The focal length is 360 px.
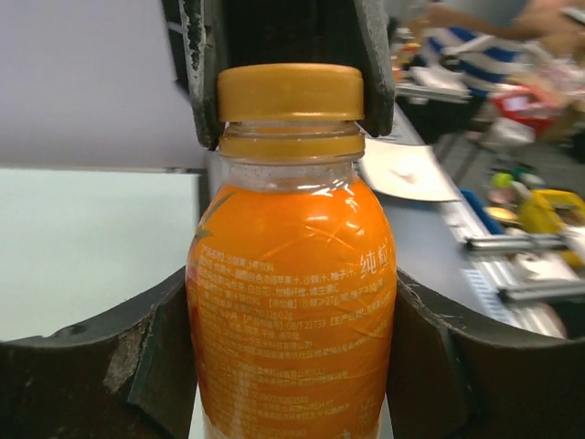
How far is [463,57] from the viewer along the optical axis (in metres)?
1.21

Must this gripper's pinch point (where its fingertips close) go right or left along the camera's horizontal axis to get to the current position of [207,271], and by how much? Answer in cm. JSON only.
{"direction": "left", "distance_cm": 2.1}

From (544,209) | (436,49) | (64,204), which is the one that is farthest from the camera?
(544,209)

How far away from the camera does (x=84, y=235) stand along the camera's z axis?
557mm

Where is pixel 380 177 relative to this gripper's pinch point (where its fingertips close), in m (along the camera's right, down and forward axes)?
(0.195, -0.119, 0.662)

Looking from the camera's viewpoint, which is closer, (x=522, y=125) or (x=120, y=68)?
(x=120, y=68)

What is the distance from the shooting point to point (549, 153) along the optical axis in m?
2.87

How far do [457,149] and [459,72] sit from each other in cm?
124.9

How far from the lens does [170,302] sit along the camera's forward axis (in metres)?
0.10

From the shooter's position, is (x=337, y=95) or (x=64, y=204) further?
(x=64, y=204)

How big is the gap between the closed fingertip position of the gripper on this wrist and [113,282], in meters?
0.46

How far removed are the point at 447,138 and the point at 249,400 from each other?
168.0 centimetres

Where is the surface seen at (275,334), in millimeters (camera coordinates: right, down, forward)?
(-4, 23, 74)

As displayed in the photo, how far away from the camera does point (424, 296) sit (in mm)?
99

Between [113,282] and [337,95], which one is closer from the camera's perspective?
[337,95]

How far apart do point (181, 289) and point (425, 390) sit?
0.09 m

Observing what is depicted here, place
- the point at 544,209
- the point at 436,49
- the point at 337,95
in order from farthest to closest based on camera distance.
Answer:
1. the point at 544,209
2. the point at 436,49
3. the point at 337,95

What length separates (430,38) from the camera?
1266mm

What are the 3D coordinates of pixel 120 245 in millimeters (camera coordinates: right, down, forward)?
(-277, 37, 560)

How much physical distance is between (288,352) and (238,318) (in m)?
0.01

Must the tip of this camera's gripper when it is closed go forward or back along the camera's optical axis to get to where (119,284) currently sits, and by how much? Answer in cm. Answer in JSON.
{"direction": "forward", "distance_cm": 36.5}

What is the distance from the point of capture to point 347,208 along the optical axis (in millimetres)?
93

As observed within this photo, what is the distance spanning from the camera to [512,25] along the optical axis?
0.92 meters

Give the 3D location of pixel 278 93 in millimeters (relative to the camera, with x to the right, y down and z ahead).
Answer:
(-4, -30, 84)

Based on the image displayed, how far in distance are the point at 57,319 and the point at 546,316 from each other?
806mm

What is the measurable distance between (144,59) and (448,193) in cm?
68.6

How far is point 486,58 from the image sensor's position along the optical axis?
1.20 m
